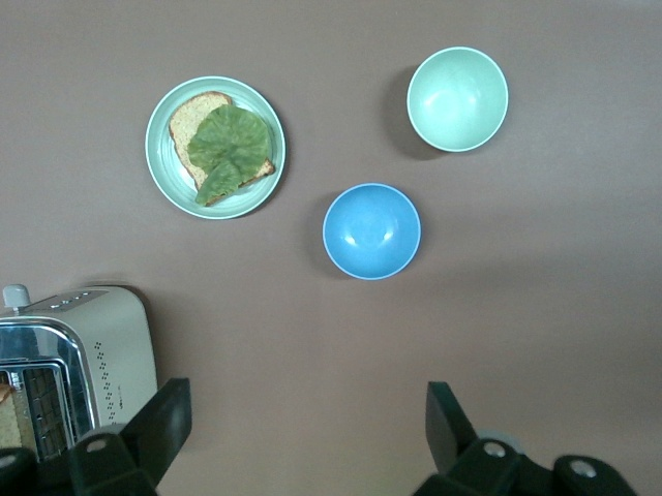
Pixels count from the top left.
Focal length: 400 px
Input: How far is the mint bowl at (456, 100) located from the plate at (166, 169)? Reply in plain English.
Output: The distance of the mint bowl from the plate is about 433 mm.
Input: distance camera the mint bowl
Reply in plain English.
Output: In camera coordinates, the mint bowl has a depth of 575 mm.
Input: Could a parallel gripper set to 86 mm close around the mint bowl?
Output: No.
